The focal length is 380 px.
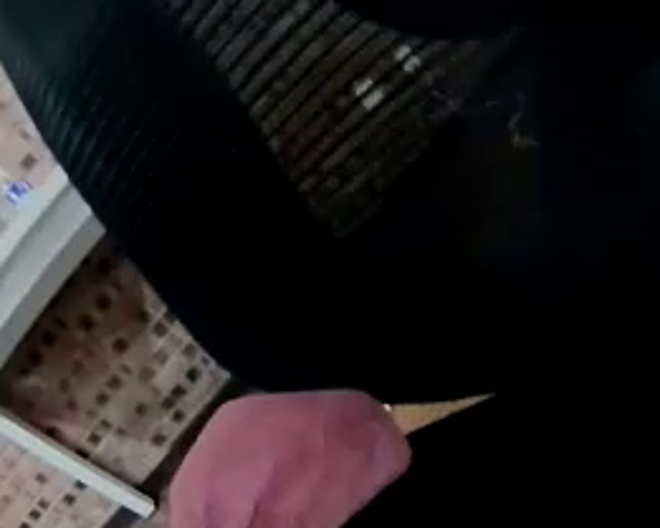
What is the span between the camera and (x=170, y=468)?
107.6 centimetres

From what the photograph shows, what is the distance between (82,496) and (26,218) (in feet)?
3.400

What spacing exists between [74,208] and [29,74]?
1.547ft

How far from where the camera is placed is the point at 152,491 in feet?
3.407

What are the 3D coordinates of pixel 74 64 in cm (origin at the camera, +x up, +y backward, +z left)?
(5.8, -8.6, 6.5)

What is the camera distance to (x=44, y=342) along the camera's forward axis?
875mm

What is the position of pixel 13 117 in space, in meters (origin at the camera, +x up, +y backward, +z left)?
(0.456, -0.823, 0.832)

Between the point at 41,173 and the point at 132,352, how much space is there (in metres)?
0.589

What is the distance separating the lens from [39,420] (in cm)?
86.1

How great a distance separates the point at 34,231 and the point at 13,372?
28.67 inches

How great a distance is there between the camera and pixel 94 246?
94.2 cm

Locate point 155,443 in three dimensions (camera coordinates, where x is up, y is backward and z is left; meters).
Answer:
(-0.579, -1.051, 0.561)

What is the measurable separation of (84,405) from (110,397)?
8.4 centimetres

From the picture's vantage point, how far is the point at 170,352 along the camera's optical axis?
107.0cm

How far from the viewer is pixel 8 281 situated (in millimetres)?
420

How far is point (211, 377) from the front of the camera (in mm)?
1137

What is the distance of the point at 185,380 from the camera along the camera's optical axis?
3.599 feet
